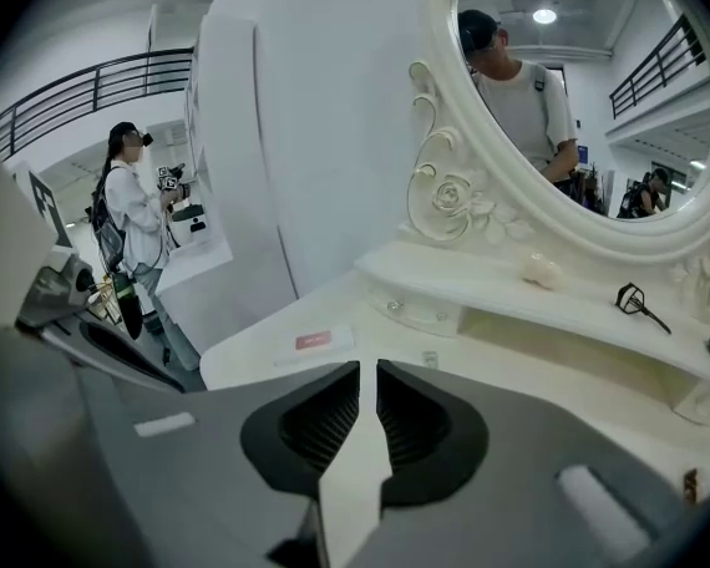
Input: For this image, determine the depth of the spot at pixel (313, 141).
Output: That's 46.9 centimetres.
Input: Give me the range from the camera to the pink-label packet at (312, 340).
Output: Somewhere near 27.7 centimetres.
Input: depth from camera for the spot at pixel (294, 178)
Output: It's 61.0 centimetres away.
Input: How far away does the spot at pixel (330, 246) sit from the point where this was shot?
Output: It's about 62.7 centimetres away.
